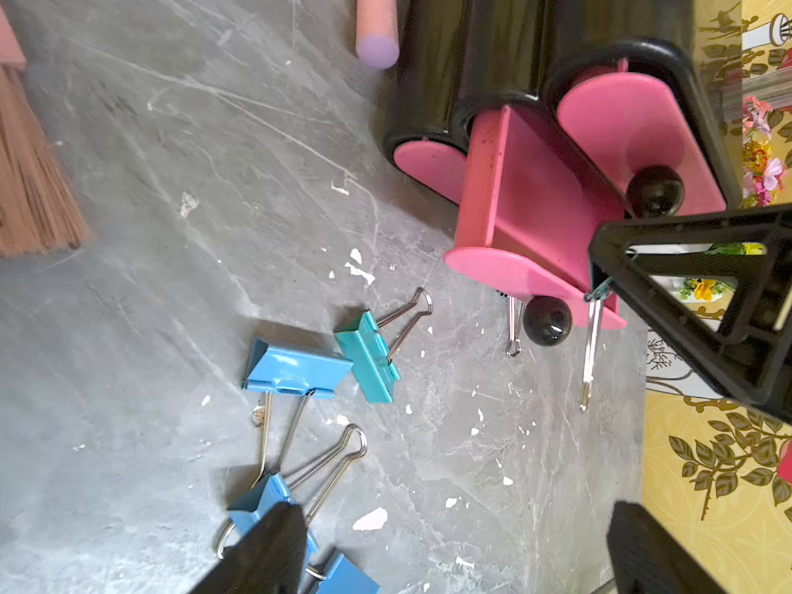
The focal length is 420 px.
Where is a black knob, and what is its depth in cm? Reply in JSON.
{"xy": [545, 311], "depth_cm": 25.3}
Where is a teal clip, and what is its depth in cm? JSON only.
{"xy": [370, 353], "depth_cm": 25.3}
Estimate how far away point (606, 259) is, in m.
0.17
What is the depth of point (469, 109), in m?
0.22
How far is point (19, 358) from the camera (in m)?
0.15
